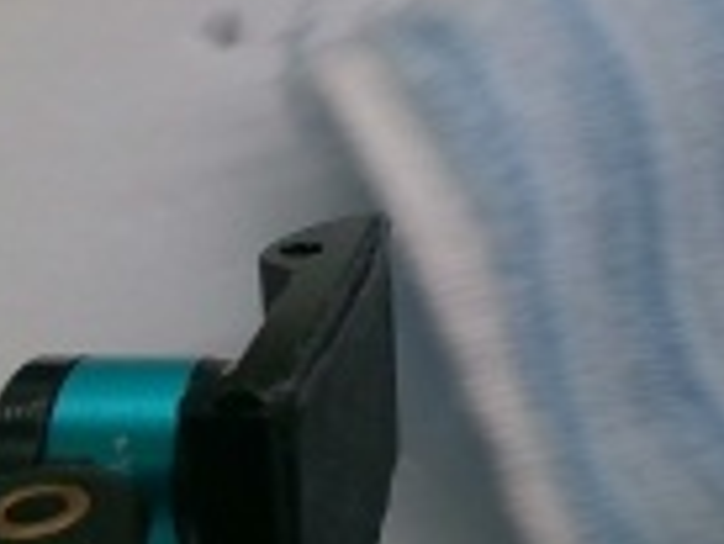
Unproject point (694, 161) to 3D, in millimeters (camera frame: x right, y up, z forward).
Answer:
(44, 15, 146)

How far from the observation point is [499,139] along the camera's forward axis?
0.14 meters

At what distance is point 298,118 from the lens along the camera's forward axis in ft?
0.50

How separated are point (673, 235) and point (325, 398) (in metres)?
0.08

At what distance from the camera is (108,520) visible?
0.07 m

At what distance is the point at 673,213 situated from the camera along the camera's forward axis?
0.14 metres

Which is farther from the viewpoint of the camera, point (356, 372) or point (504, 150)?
point (504, 150)

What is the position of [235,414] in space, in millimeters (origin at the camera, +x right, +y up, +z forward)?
(-8, -9, 73)

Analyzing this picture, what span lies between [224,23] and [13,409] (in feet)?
0.30

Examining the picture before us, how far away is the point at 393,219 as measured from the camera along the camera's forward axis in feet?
0.46

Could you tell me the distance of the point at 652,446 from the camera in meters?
0.13

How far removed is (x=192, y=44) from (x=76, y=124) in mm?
20

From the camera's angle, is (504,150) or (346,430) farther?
(504,150)

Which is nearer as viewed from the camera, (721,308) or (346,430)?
(346,430)

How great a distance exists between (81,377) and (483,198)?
0.07 m

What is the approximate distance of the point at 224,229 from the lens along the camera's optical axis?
0.14 meters

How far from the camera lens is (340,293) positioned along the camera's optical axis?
89 millimetres

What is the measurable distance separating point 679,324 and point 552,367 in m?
0.02

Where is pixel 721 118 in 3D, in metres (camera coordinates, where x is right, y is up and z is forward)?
(0.048, 0.020, 0.147)

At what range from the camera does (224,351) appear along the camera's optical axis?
133 mm
